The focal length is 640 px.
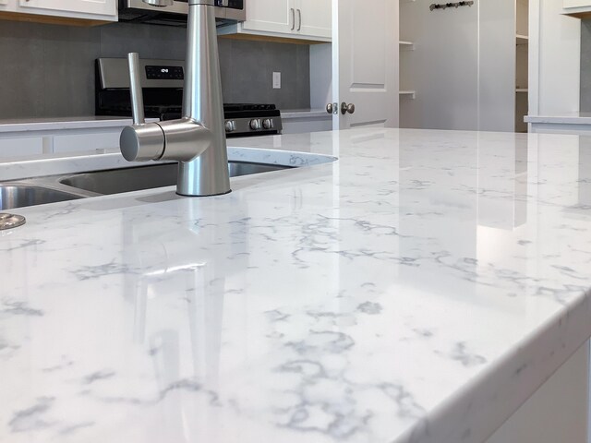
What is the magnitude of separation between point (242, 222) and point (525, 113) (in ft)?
15.3

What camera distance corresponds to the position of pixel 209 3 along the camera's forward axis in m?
0.80

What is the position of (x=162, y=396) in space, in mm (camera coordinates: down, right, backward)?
(80, -61, -292)

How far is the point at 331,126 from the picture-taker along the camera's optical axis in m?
3.96

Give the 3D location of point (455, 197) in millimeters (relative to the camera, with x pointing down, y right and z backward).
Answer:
(-28, 194, -770)

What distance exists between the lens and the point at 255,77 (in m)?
4.05

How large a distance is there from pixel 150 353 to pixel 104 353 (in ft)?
0.09

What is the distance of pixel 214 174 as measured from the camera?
81cm

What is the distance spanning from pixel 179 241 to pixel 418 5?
4815 mm

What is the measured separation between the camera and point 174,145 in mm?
748

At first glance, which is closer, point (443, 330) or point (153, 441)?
point (153, 441)

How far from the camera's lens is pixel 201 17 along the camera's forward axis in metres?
0.80

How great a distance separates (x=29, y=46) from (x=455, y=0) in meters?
3.12

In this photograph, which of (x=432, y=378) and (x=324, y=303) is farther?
(x=324, y=303)

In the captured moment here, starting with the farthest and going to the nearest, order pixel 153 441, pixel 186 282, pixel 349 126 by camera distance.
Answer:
1. pixel 349 126
2. pixel 186 282
3. pixel 153 441

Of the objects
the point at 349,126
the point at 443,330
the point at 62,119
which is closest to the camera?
the point at 443,330

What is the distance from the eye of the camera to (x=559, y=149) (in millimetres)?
1286

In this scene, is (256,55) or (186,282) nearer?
(186,282)

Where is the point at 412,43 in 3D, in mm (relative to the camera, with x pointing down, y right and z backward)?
(-1398, 919, -5008)

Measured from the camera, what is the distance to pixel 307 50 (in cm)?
435

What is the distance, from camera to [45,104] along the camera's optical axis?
3.14m

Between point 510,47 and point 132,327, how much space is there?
4650 mm

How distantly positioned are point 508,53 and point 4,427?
477 cm
